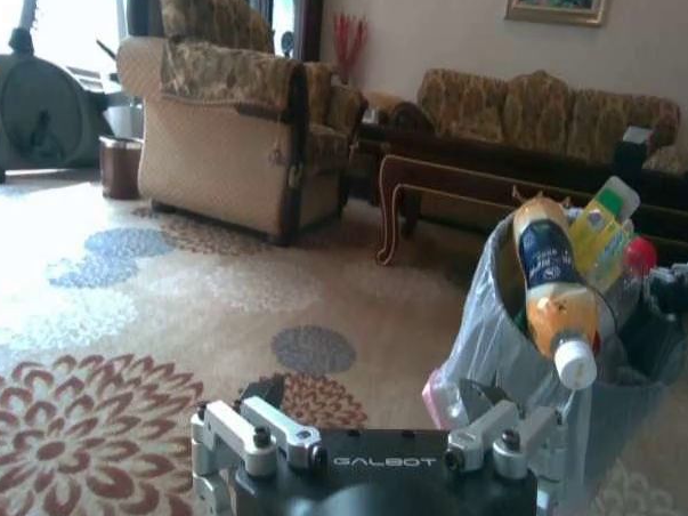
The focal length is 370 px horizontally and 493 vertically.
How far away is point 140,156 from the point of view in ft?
6.682

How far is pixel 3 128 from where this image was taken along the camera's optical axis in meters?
2.217

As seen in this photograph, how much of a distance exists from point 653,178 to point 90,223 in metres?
2.438

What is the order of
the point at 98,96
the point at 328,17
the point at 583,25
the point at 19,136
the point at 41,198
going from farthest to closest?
the point at 328,17 → the point at 583,25 → the point at 98,96 → the point at 19,136 → the point at 41,198

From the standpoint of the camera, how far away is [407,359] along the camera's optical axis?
3.683 feet

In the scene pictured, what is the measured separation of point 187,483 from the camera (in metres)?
0.659

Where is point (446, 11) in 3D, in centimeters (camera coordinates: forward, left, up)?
(344.5, -95.8, 171.9)

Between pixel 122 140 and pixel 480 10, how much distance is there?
3.030 meters

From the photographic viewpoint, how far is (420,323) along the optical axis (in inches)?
52.98

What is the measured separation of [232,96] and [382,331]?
3.351 feet

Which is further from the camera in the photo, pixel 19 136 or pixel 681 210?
pixel 19 136

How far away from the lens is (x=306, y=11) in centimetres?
360.1

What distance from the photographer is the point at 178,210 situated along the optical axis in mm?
2133

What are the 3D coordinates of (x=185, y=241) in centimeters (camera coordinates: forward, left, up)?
(172.8, 72.9, 5.7)

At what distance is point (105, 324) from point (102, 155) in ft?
4.657

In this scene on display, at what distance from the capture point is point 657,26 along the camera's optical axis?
298.3 centimetres

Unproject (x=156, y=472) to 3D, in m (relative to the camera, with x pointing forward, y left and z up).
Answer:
(0.672, 0.338, -0.290)

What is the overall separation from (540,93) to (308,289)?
8.780ft

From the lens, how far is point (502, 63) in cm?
336.0

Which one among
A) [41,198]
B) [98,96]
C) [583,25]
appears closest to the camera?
[41,198]

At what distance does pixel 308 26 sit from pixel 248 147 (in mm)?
2291

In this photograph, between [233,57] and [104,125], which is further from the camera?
[104,125]
